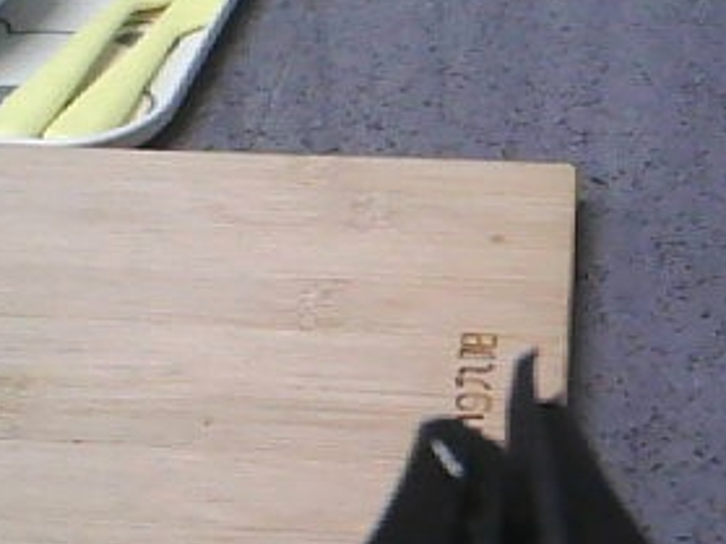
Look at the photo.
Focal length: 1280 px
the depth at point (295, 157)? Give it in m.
0.418 meters
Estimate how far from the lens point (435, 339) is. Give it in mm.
345 millimeters
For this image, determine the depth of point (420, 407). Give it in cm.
32.6 centimeters
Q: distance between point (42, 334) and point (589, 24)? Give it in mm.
262 millimeters
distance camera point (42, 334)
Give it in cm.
36.0 centimeters
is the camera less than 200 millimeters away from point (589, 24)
no
